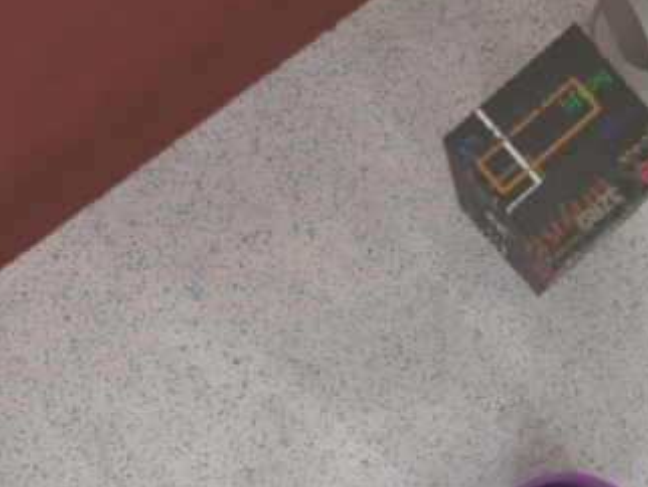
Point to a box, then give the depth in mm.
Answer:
(558, 159), 404 mm

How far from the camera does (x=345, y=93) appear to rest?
619 millimetres

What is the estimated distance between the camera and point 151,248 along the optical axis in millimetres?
629

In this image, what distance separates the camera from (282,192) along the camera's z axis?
62.0 centimetres

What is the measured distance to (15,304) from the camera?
0.638m

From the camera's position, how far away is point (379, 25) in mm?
620
